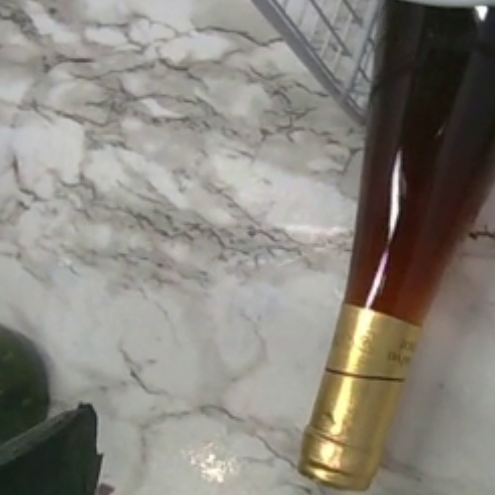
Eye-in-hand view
Imagine someone sliding the gold cap near (371, 355) over to the wine bottle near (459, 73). Right or left, in the image?
(A) left (B) right
B
For the wine bottle to reach the gold cap near (371, 355), which vertical direction in the image does it need to move?
(A) down (B) up
A
From this view, does the gold cap near (371, 355) appear wider than 10 mm?
(A) No (B) Yes
B
